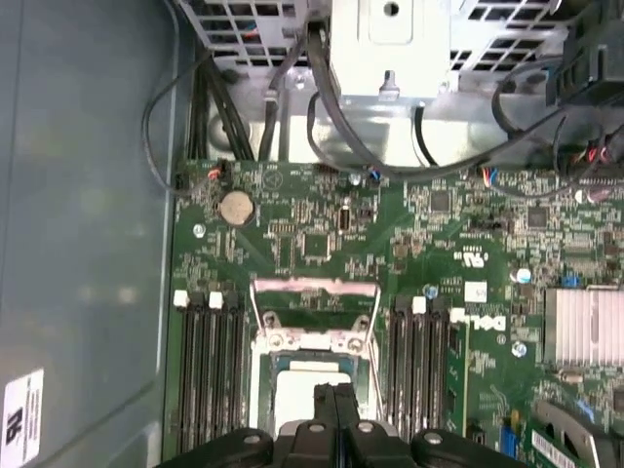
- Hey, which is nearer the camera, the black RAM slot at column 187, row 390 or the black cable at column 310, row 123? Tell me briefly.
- That's the black cable.
